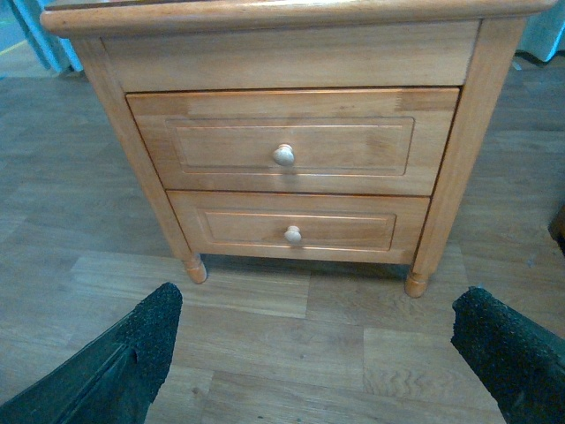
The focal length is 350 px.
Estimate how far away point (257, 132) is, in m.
0.422
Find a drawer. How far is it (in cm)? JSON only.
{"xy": [356, 229], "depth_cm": 52.2}
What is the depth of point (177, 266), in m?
0.754
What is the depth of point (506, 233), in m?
0.731
